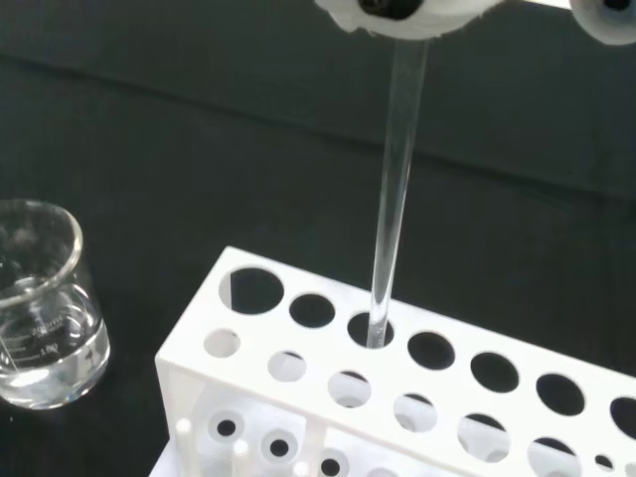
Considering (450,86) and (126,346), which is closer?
(126,346)

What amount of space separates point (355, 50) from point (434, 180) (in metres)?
0.203

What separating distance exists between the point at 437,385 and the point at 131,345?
191 millimetres

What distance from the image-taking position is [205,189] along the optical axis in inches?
18.21

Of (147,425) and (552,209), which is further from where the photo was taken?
(552,209)

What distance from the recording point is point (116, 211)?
0.438 metres

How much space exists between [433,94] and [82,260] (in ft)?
1.288

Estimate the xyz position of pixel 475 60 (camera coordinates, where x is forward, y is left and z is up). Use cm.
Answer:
(63.1, -16.0, 18.6)

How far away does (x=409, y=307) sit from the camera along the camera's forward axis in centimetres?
29.3

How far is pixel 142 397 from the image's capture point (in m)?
0.341

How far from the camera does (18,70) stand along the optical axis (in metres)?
0.547

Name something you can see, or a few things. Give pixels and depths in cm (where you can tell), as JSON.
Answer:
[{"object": "white test tube rack", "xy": [328, 398], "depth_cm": 25.5}, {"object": "clear glass rod", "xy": [395, 190]}]

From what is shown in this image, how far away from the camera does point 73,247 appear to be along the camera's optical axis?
296 millimetres

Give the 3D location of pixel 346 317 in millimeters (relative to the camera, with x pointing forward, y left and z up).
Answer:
(286, -12, -37)

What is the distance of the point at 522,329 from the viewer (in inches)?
15.67

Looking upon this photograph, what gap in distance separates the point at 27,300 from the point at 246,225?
193mm

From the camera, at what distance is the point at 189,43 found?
23.78 inches

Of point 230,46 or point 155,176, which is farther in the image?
point 230,46
